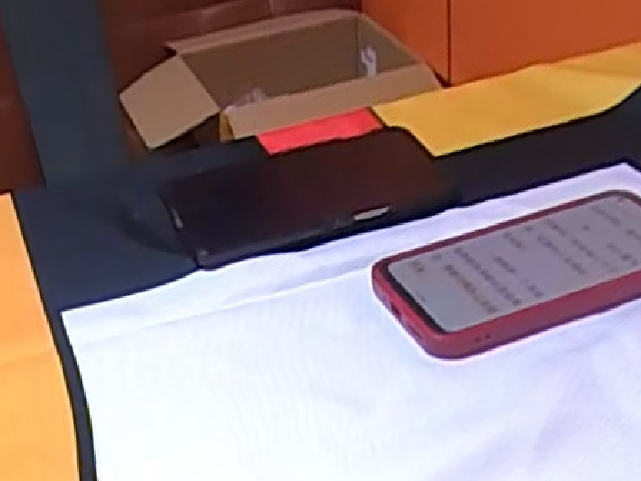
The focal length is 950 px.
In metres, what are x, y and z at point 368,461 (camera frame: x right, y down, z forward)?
(0.020, 0.091, 0.396)

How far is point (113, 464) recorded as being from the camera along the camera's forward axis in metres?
0.379

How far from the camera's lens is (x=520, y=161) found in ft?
1.955

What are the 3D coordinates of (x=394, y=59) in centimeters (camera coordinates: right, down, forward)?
(9.3, -22.9, 120.8)

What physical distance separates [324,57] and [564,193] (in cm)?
80.8

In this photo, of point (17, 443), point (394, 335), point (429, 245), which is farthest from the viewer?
point (429, 245)

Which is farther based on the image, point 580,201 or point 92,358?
point 580,201

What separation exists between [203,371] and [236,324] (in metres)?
0.041

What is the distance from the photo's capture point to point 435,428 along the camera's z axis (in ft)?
1.334

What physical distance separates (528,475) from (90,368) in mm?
213

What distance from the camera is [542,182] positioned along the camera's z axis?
57.7 centimetres

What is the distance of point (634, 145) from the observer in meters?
0.597

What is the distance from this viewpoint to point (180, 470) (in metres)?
0.397

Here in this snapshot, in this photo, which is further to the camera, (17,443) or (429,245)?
(429,245)

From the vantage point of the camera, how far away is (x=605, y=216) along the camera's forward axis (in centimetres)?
51.5

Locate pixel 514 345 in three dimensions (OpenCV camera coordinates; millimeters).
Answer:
(91, 49, 453)

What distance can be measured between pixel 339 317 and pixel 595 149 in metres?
0.217

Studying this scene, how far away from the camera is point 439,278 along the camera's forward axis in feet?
1.573

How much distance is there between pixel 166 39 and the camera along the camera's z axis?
4.407 feet

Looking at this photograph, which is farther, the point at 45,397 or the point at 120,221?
the point at 120,221

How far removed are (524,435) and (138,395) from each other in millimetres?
168

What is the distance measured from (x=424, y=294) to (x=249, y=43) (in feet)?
2.989

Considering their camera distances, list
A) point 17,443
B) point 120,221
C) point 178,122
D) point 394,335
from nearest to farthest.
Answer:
point 17,443 < point 394,335 < point 120,221 < point 178,122
